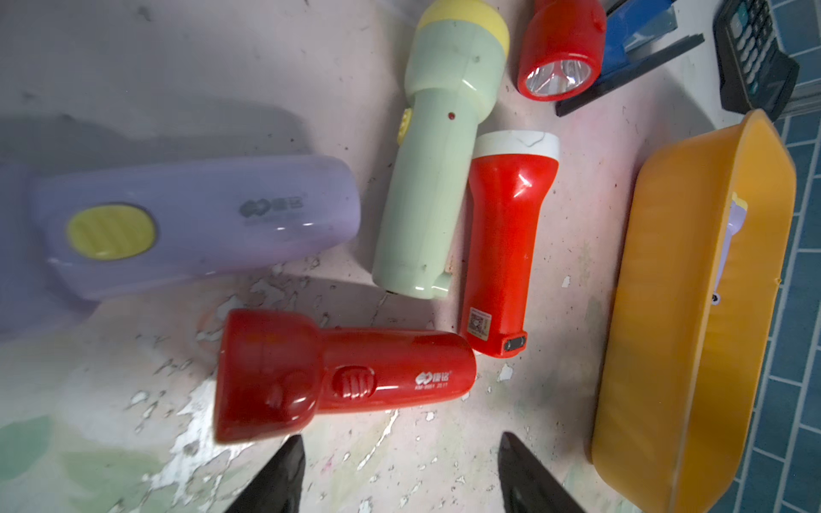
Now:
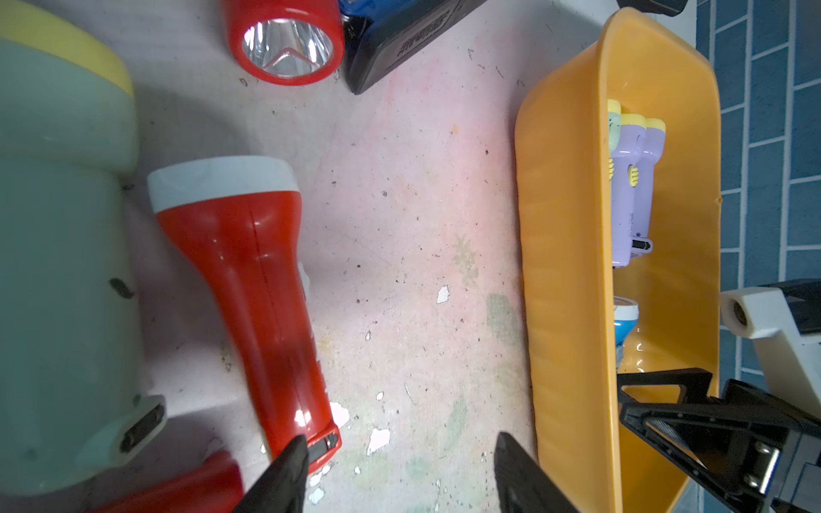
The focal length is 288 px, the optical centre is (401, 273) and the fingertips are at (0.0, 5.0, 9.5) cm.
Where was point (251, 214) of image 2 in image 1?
[546, 171]
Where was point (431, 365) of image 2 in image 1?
[546, 333]
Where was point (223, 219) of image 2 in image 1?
[534, 169]
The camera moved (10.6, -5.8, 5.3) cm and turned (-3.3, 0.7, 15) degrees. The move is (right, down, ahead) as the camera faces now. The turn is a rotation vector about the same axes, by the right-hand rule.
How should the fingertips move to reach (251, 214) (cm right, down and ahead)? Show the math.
In image 1: (546, 171)
Lens distortion: small
Without the rotation = (546, 171) rotated by (3.3, -0.7, -15) degrees = (511, 118)
Parallax in x = 511 - 251 = 260 px
Pixels from centre = 511 - 401 = 110 px
Depth = (focal length * move right - pixels from centre * move ahead) / parallax = (288 * 10.6 - 110 * 5.3) / 260 = (3052.8 - 583) / 260 = 2469.8 / 260 = 9.5 cm
Right of the camera = (x - centre x) * depth / focal length = (251 - 401) * 9.5 / 288 = -4.9 cm
Down from the camera = (y - centre y) * depth / focal length = (214 - 273) * 9.5 / 288 = -1.9 cm
From the fingertips = (right, down, depth) - fingertips = (-4.9, -1.9, 9.5) - (0.0, 5.0, 9.5) = (-4.9, -6.9, 0.0) cm
Would the fingertips close on that exact spot? no
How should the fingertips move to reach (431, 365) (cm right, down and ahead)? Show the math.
In image 1: (546, 333)
Lens distortion: small
Without the rotation = (546, 333) rotated by (3.3, -0.7, -15) degrees = (549, 277)
Parallax in x = 549 - 431 = 118 px
Pixels from centre = 549 - 401 = 148 px
Depth = (focal length * move right - pixels from centre * move ahead) / parallax = (288 * 10.6 - 148 * 5.3) / 118 = (3052.8 - 784.4) / 118 = 2268.4 / 118 = 19.2 cm
Right of the camera ~ 2.0 cm
Down from the camera ~ 5.7 cm
From the fingertips = (right, down, depth) - fingertips = (2.0, 5.7, 19.2) - (0.0, 5.0, 9.5) = (2.0, 0.7, 9.7) cm
Would the fingertips close on that exact spot? no
